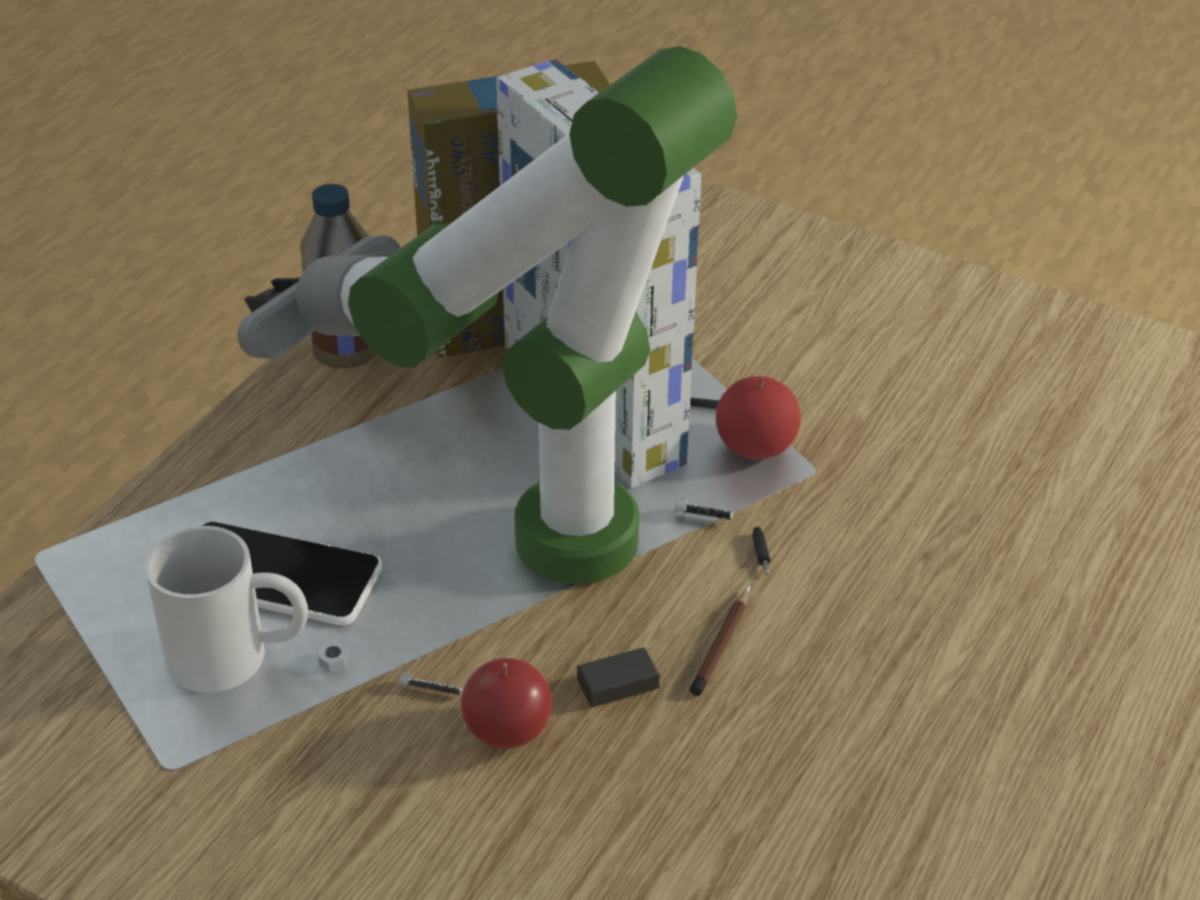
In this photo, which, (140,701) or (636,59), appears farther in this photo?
(636,59)

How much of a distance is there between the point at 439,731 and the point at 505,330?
1.369 feet

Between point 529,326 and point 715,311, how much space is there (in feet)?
0.68

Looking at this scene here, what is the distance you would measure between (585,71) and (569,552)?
0.41m

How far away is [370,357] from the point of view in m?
1.63

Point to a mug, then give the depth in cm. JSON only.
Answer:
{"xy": [217, 620], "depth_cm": 129.5}

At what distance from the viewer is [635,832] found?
4.100 feet

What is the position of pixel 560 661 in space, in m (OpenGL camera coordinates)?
(-0.029, -0.153, -1.365)

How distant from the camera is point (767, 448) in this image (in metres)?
1.50

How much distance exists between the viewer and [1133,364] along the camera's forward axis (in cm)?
163.3

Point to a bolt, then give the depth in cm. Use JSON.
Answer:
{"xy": [699, 510], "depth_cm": 147.1}

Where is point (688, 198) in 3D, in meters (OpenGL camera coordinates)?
(0.064, 0.181, -1.352)

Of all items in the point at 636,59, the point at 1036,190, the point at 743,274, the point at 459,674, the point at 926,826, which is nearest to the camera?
the point at 926,826

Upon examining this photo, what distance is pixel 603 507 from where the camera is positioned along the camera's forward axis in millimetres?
1405

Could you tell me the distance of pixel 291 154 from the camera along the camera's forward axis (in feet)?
11.02

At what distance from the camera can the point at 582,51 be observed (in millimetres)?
3645

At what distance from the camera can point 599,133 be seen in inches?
45.19

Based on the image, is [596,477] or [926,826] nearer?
[926,826]

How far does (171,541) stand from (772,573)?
44.8 cm
